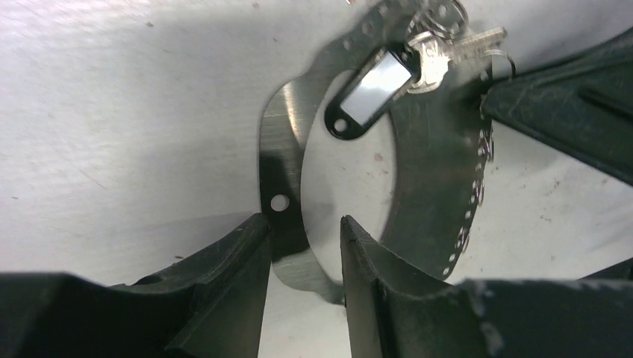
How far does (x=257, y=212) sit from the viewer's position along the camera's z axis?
14.9 cm

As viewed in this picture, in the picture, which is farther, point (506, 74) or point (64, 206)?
point (506, 74)

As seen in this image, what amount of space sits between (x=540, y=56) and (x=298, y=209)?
15.7cm

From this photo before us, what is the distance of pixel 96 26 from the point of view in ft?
0.342

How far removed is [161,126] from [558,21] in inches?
8.13

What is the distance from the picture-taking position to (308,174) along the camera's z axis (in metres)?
0.151

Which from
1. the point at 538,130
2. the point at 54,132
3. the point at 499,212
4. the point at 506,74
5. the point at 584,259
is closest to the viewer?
the point at 54,132

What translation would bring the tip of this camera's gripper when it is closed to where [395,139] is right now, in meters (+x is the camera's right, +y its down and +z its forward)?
(0.045, -0.039, 0.012)

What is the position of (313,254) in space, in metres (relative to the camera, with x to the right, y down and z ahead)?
(-0.001, 0.038, 0.169)

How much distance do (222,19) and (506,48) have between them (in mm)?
142

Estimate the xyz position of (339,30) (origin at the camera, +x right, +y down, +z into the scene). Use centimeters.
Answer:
(1.0, -6.3, 13.2)

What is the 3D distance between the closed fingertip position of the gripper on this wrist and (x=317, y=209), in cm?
1.3

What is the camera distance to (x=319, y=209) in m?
0.161

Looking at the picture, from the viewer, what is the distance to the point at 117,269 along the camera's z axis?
0.136 m

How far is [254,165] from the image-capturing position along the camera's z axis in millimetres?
140

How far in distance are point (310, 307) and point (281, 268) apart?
0.035 meters

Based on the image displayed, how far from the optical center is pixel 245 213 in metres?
0.147

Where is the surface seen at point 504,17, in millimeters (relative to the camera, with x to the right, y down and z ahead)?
(94, -82, 158)

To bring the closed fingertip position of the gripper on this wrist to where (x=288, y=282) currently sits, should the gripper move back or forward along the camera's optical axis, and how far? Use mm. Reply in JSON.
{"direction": "forward", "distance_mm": 21}

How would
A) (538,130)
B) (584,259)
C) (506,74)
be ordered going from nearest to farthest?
1. (538,130)
2. (506,74)
3. (584,259)

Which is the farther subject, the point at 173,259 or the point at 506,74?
the point at 506,74

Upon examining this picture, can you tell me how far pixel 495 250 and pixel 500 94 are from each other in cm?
13.2

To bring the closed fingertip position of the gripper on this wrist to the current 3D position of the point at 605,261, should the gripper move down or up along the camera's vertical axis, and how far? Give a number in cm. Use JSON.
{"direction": "down", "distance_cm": 5.5}

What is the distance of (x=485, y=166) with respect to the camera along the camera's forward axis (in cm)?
19.1

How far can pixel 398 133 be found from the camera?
0.161 meters

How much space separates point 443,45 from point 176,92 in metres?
0.120

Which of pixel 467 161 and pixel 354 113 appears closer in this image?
pixel 354 113
